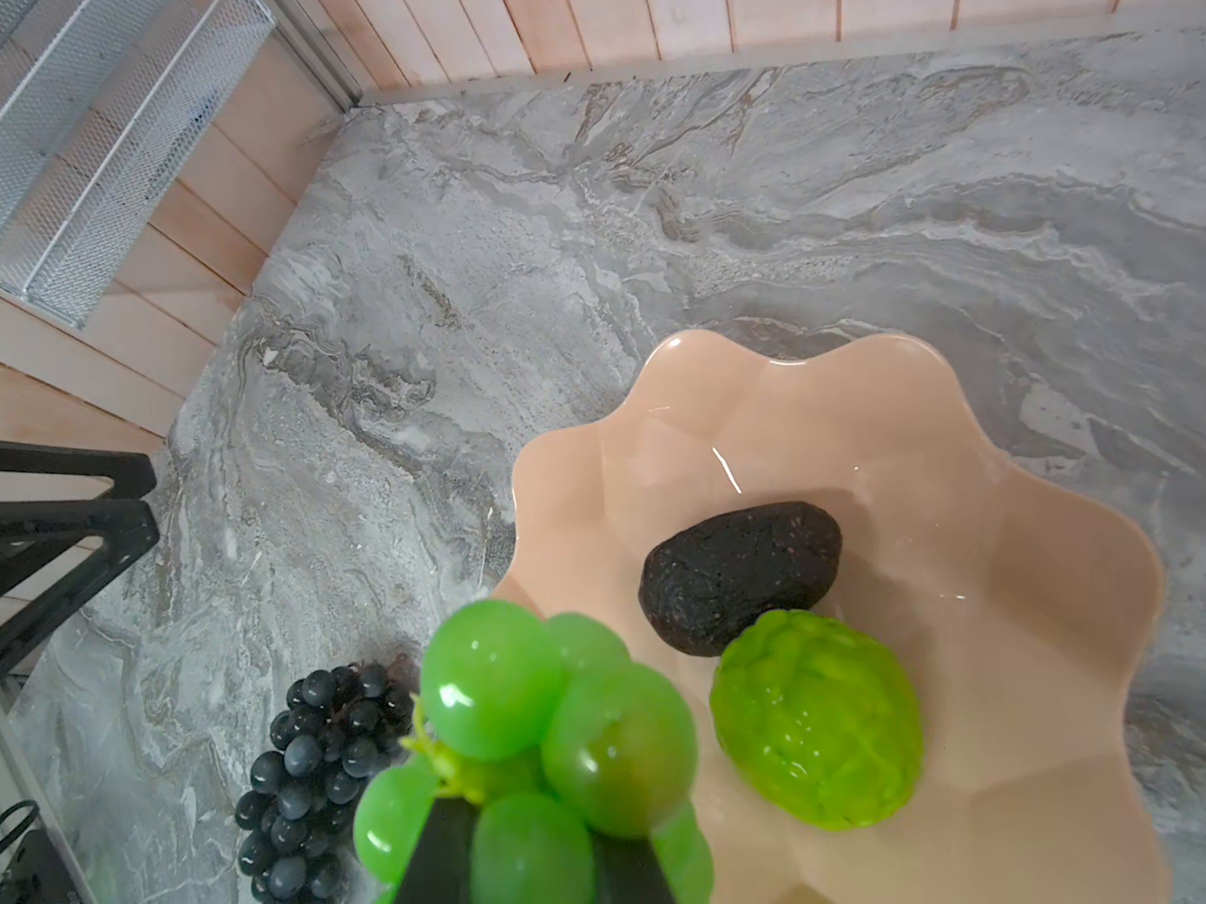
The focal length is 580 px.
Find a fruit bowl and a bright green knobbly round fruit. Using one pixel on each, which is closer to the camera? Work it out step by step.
Fruit bowl: pixel (1005, 580), depth ≈ 22.1 cm
Bright green knobbly round fruit: pixel (813, 696), depth ≈ 20.1 cm
Comparison: 20.1 < 22.1
Answer: bright green knobbly round fruit
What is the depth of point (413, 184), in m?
0.575
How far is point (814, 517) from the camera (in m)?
0.251
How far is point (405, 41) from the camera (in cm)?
63.2
